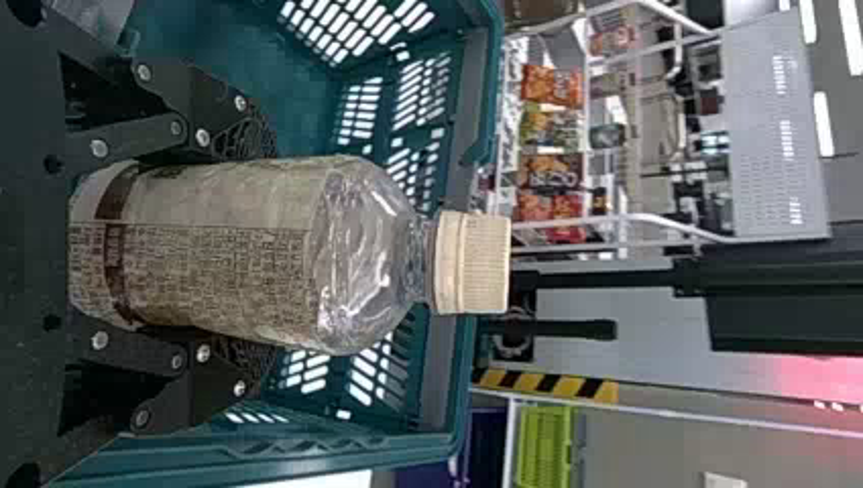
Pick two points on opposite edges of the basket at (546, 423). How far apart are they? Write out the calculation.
Actual size ≈ 19.2 cm
Edges: (520, 445), (570, 449)
Size in the image = √((570 - 520)² + (449 - 445)²) = 50 px
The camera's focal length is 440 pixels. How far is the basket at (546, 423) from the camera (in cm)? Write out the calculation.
Distance = focal length × actual size / size in the image = 440 × 19.2 / 50 = 169.0 cm
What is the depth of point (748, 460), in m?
1.58
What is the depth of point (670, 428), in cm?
174.0
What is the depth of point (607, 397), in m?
1.83
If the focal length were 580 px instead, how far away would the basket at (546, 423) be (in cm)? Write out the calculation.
Distance = focal length × actual size / size in the image = 580 × 19.2 / 50 = 222.7 cm
